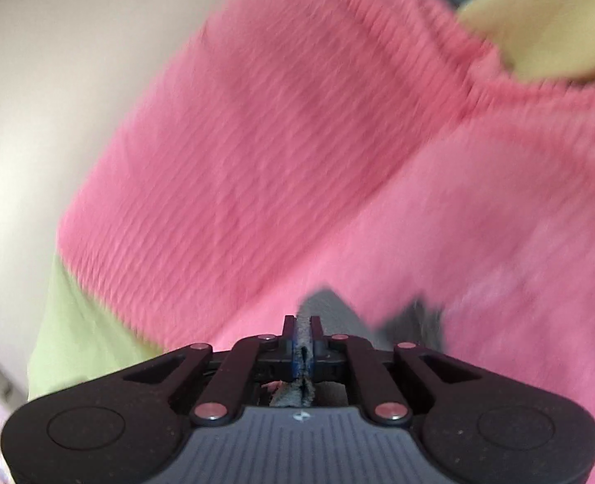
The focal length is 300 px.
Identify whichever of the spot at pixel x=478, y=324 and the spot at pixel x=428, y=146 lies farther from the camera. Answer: spot at pixel x=428, y=146
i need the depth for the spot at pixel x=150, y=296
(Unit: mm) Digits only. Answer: 531
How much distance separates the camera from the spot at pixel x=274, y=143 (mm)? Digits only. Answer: 429
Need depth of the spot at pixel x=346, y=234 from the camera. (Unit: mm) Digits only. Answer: 444
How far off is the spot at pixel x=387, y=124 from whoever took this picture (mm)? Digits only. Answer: 419
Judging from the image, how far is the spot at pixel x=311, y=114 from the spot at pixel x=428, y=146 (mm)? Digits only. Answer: 180
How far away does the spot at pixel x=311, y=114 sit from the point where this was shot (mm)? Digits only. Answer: 416
